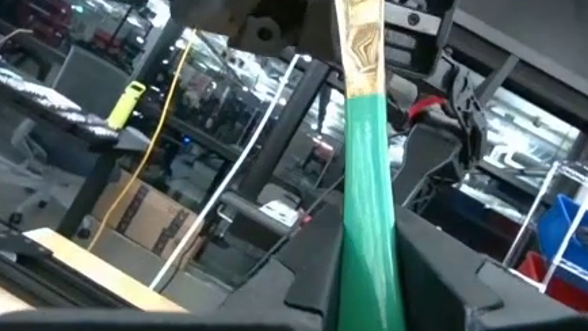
Work out how far the spot at 340,311 is from the camera's viewpoint. I need it in m.
0.09 m
which one is more distant the spot at 49,160 or the silverware at 365,206
The spot at 49,160
In this picture, how far from the camera is the spot at 110,286 (m)?
0.59 m
Tell me how far it is between the spot at 340,311 and the silverware at 365,206. I need it in m.
0.02 m
Roughly how far is the spot at 546,243 from the spot at 15,49 in the actual scene (m)?
3.24 m
